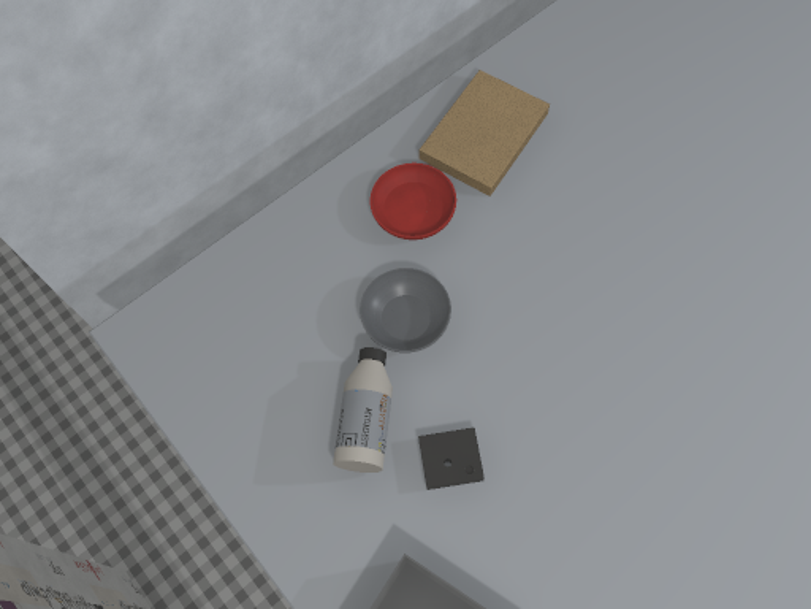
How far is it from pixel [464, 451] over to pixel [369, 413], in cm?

11

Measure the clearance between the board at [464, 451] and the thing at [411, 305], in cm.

9

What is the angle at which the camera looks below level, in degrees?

66

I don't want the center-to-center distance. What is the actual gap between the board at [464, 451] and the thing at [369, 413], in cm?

3

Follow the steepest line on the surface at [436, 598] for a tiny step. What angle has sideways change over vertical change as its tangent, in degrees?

90

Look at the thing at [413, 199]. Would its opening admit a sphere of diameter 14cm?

no

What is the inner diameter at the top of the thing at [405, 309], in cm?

10

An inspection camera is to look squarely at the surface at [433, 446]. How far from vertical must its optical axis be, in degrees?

0

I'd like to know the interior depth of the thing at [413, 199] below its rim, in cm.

2

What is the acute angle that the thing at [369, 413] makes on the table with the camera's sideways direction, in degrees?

84

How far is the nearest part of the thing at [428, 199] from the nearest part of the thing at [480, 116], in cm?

1

